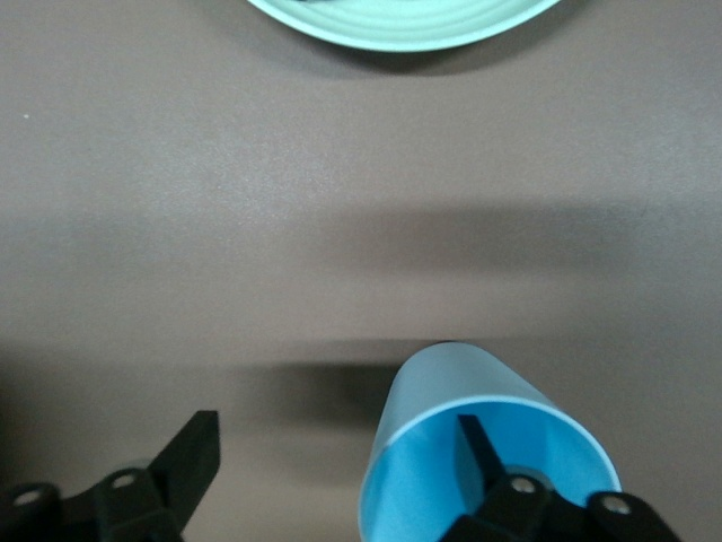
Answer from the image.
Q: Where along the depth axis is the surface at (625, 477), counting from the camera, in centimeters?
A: ~21.2 cm
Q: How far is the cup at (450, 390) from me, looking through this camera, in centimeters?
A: ~13.6 cm
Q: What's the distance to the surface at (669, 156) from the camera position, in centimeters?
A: ~18.7 cm
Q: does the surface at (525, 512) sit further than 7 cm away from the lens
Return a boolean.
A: true
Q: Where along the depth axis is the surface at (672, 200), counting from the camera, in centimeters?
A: ~19.0 cm
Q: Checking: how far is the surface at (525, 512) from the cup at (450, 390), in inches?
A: ~1.7 in
